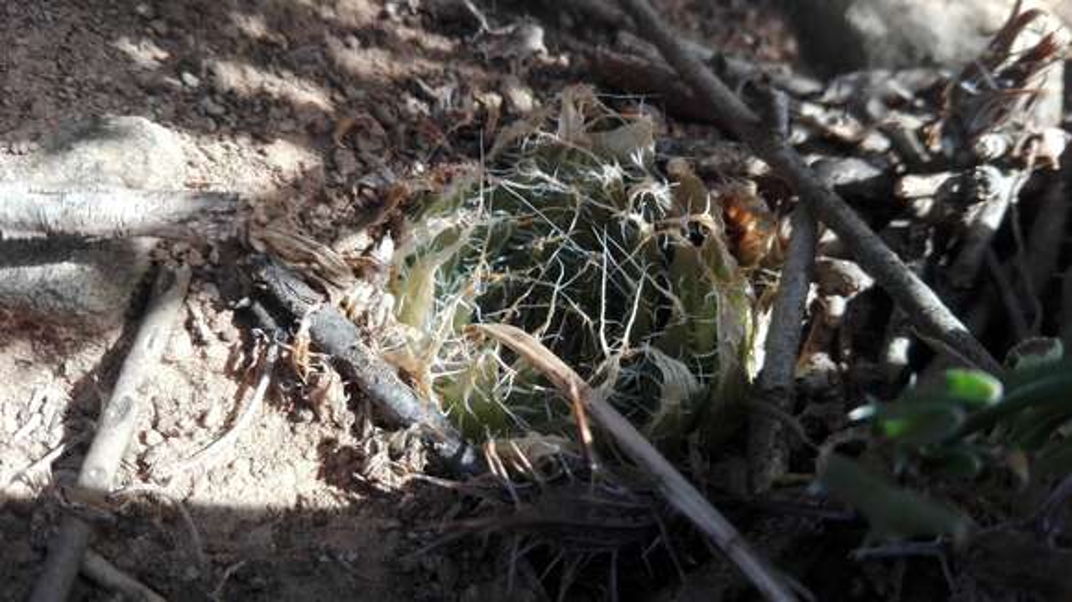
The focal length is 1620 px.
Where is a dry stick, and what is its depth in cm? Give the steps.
Pixel: (782, 355)
Edges: (760, 492), (804, 207)
Size in pixels = √((804 − 760)² + (492 − 207)²) = 288 px
Real size ≈ 4.2 cm
Depth = focal length × real size / size in pixels = 1620 × 4.2 / 288 = 23.6 cm
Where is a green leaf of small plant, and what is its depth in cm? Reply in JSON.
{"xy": [917, 421], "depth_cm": 17.4}
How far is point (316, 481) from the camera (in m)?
0.225
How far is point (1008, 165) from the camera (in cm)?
26.8
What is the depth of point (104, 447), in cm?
21.5
